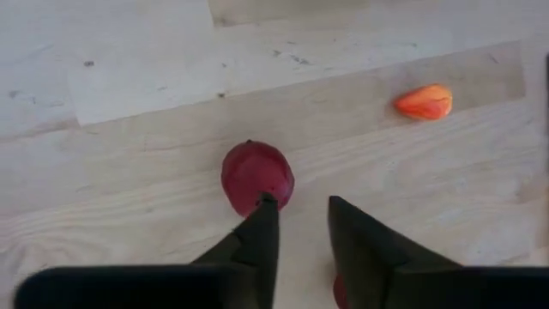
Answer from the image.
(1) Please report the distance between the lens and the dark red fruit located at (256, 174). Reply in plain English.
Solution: The dark red fruit located at (256, 174) sits 0.159 m from the camera.
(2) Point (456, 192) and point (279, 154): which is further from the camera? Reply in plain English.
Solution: Between point (456, 192) and point (279, 154), the more distant from the lens is point (456, 192).
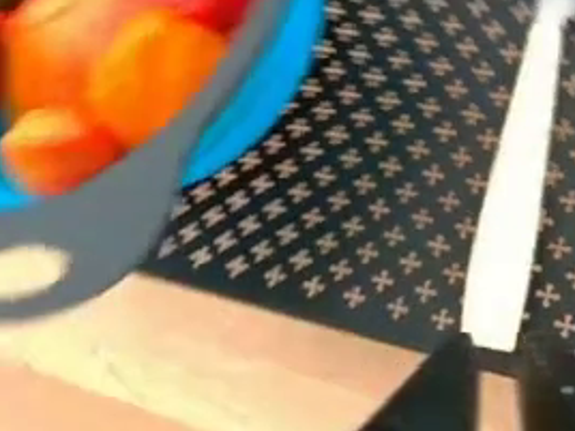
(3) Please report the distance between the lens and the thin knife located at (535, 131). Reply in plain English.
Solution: The thin knife located at (535, 131) sits 0.226 m from the camera.
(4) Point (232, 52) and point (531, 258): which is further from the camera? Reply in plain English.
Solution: Between point (232, 52) and point (531, 258), the more distant from the lens is point (531, 258).
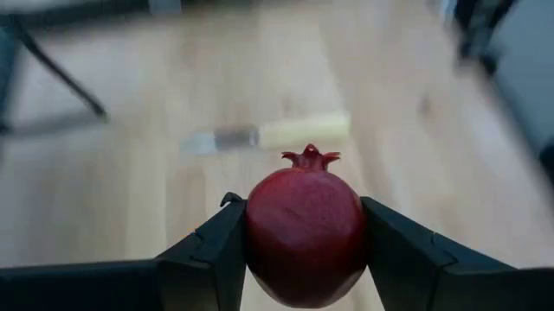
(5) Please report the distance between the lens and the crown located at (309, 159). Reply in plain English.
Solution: The crown located at (309, 159) sits 0.101 m from the camera.
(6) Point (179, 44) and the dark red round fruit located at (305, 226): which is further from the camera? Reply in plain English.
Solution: Between point (179, 44) and the dark red round fruit located at (305, 226), the more distant from the lens is point (179, 44).
